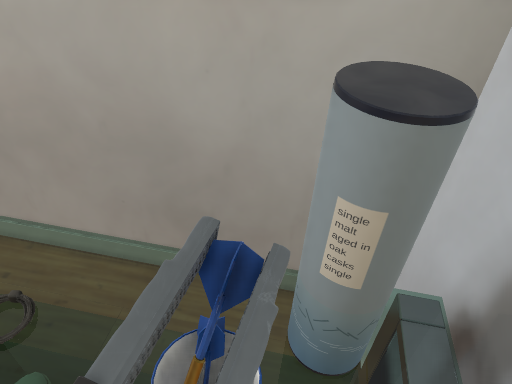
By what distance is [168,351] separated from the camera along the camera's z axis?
1.032 ft

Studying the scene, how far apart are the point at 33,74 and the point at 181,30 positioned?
461 millimetres

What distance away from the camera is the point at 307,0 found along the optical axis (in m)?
0.75

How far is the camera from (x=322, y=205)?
293 mm

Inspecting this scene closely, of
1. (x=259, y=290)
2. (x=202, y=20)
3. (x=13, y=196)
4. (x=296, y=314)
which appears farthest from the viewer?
(x=13, y=196)

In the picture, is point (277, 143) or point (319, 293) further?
point (277, 143)

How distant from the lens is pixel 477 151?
22.19 inches

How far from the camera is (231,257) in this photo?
7.88 inches

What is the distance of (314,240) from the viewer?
319mm

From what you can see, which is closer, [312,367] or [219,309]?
[219,309]

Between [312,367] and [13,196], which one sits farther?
[13,196]

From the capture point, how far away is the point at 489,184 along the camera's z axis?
1.678ft

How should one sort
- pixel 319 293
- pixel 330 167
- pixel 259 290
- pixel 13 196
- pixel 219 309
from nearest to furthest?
1. pixel 259 290
2. pixel 219 309
3. pixel 330 167
4. pixel 319 293
5. pixel 13 196

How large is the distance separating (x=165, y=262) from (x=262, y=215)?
963 mm

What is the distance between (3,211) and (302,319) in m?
1.43

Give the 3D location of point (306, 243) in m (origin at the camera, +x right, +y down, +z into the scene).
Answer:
(0.047, 0.048, 0.341)

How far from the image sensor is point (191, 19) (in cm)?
81.6

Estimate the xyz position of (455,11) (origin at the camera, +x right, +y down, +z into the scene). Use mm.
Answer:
(389, -352, 709)

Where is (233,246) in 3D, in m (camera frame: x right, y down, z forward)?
(-0.012, 0.030, 0.199)

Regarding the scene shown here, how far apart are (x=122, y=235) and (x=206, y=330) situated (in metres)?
1.22

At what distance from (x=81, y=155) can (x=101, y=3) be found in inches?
18.76

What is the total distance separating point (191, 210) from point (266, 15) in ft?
2.11

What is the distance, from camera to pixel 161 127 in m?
1.01
